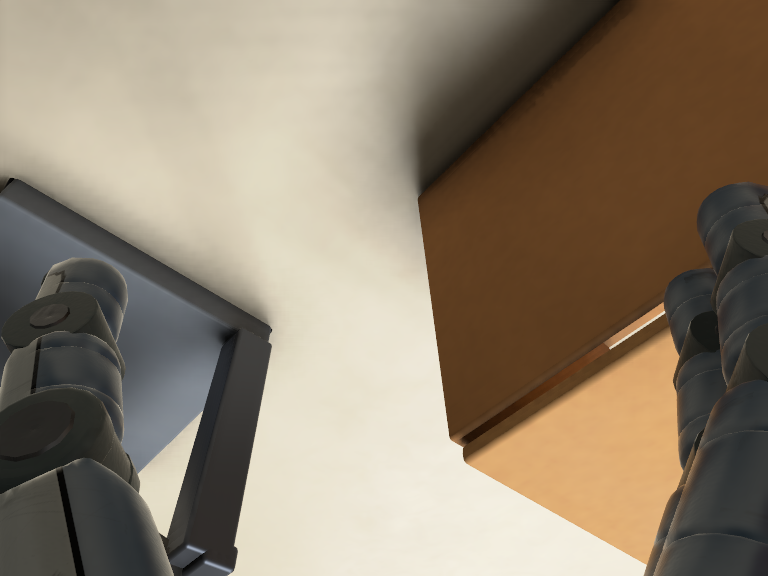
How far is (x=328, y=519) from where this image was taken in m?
0.443

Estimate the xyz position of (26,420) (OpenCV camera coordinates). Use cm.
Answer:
(-4.8, 1.8, 7.9)

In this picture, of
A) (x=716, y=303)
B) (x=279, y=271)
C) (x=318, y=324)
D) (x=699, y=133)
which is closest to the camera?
(x=716, y=303)

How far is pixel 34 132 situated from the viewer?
0.827 ft

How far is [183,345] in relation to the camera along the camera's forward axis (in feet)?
1.003

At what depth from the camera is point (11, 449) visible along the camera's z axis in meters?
0.075

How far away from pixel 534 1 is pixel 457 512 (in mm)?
354

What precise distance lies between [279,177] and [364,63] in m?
0.065

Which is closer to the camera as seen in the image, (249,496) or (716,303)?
(716,303)

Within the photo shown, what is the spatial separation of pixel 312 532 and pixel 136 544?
42.1 centimetres

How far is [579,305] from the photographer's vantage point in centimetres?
15.3

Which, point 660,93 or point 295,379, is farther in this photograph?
point 295,379

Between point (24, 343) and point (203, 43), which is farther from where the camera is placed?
point (203, 43)

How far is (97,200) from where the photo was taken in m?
0.273

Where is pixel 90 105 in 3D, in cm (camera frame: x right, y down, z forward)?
(-12.3, -7.7, 24.5)

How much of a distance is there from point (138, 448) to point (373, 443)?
0.147m

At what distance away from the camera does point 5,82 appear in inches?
9.40

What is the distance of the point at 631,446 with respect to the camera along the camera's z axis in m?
0.155

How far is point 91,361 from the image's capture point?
0.093 metres

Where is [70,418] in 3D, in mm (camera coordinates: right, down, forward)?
(-42, 18, 78)

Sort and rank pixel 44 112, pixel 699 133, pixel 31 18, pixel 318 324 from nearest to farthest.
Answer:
1. pixel 699 133
2. pixel 31 18
3. pixel 44 112
4. pixel 318 324

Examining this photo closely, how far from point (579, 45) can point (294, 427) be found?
272 millimetres

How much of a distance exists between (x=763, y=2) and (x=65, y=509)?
0.198 metres
